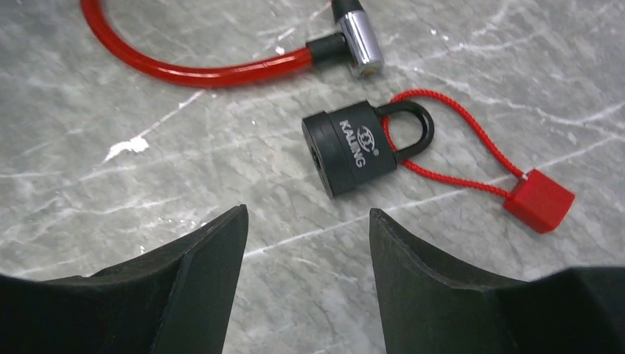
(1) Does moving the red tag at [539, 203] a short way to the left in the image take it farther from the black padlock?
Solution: No
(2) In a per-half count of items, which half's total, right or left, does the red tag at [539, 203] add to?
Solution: Right
